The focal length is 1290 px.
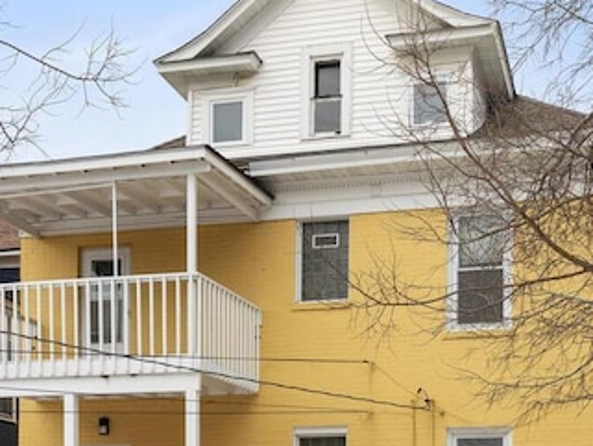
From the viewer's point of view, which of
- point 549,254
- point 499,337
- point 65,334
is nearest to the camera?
point 549,254

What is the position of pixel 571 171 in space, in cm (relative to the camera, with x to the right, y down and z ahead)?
(206, -39, 966)

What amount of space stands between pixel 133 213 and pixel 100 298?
2437mm

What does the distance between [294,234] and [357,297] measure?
1228 mm

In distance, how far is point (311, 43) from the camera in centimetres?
1784

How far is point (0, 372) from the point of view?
1539cm

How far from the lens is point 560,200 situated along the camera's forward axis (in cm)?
957

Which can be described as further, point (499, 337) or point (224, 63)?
point (224, 63)

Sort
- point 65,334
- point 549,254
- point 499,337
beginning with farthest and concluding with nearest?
point 65,334, point 499,337, point 549,254

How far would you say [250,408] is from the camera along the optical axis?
649 inches

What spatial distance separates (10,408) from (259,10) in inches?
412

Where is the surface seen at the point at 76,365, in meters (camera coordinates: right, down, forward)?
(-2.62, 1.69, 15.23)

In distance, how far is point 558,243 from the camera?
10247mm

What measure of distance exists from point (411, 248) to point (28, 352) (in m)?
4.93

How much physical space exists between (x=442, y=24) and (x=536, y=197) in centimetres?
727

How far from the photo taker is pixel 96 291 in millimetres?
17315

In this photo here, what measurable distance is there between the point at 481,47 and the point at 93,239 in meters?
5.82

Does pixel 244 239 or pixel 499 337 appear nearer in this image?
pixel 499 337

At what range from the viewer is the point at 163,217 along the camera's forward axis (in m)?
17.3

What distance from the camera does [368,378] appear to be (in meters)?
16.1

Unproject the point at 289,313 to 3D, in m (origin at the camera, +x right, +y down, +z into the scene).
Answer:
(-0.10, 1.17, 16.57)

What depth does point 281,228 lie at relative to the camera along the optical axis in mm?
16783

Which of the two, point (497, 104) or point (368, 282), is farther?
point (368, 282)
